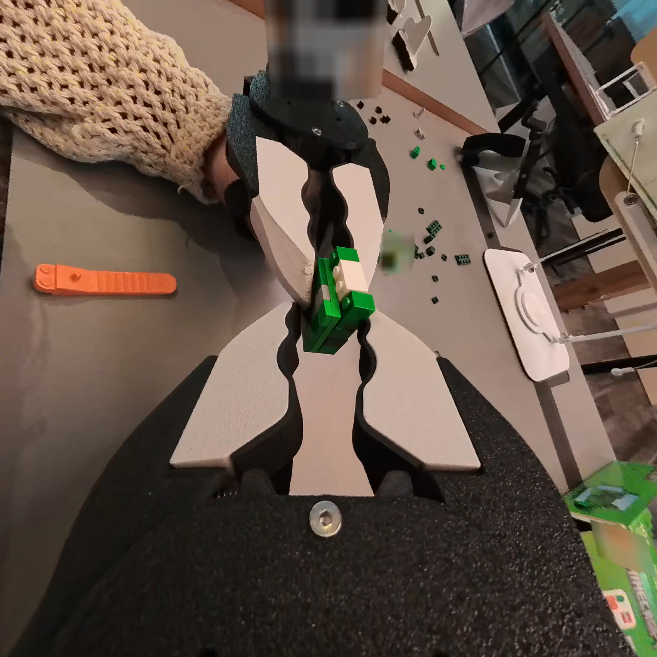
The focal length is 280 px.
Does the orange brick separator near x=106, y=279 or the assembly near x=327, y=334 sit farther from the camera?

the orange brick separator

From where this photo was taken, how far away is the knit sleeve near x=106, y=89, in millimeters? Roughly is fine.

172 millimeters

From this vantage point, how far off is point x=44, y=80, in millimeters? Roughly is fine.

162 millimeters

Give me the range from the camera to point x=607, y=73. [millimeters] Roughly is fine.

2968 millimeters

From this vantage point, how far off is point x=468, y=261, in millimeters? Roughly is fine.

426 millimeters

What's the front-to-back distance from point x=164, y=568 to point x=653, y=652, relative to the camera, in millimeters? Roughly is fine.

215 millimeters

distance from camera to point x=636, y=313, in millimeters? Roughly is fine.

2762 millimeters

